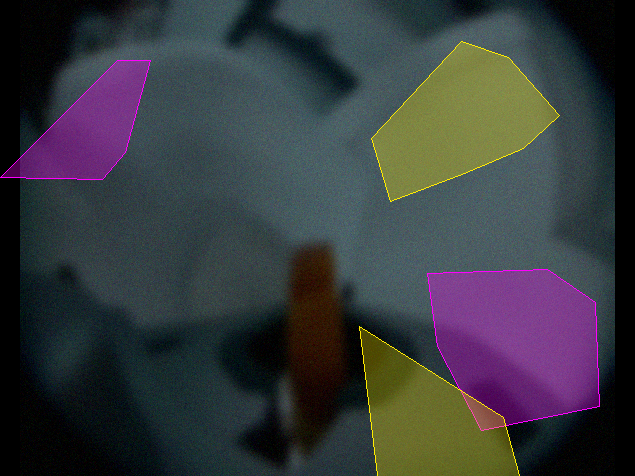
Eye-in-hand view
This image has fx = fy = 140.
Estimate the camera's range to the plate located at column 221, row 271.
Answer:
Its depth is about 111 mm.
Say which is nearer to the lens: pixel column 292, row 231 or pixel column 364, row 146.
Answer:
The closer one is pixel column 292, row 231.
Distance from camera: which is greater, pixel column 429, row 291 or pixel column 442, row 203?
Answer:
Pixel column 429, row 291 lies farther out.
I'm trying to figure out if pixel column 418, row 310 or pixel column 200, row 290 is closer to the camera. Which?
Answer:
Pixel column 200, row 290 is closer to the camera.
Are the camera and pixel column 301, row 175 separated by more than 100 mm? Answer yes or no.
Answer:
Yes.
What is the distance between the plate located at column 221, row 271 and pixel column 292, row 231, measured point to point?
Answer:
approx 101 mm
